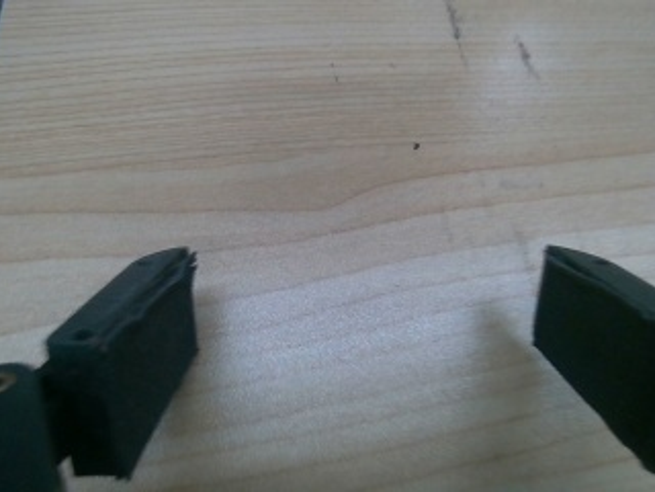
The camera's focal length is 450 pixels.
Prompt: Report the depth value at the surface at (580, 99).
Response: 15.6 centimeters.

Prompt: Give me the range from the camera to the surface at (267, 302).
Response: 12.3 centimeters.

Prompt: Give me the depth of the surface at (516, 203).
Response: 13.9 centimeters.

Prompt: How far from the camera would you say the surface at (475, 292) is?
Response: 12.7 centimeters.

